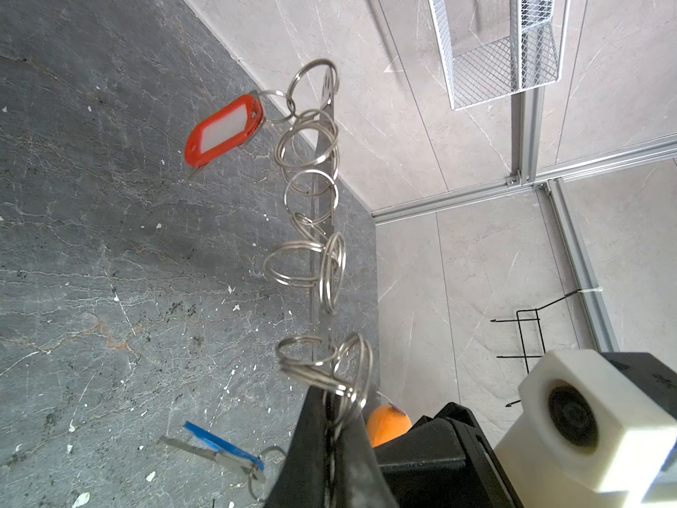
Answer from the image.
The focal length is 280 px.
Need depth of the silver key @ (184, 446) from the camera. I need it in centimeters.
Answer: 29 cm
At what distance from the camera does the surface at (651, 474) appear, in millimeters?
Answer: 93 mm
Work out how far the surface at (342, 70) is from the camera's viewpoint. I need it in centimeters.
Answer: 49 cm
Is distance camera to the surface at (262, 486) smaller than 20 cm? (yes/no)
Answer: No
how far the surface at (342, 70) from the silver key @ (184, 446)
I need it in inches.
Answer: 22 in
